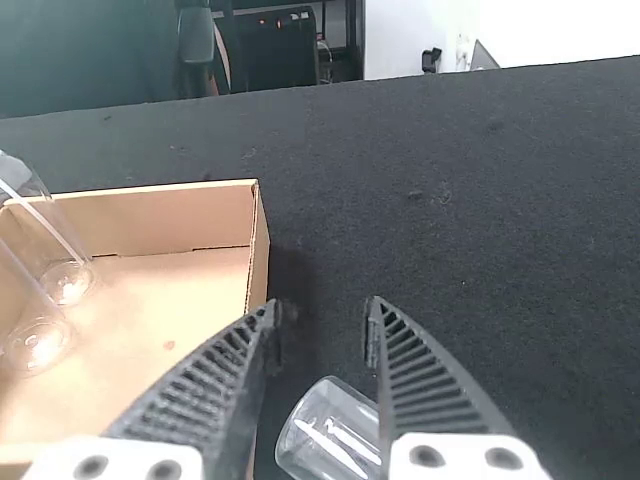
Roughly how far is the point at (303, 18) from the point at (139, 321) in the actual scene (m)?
Roughly 1.48 metres.
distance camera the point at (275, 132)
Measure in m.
Roughly 0.39 metres.
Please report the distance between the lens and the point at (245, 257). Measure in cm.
Roughly 29 centimetres.
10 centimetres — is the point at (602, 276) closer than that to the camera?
No.
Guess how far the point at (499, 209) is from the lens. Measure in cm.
Roughly 29 centimetres.
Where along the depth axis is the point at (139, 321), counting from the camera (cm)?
Roughly 26 centimetres.
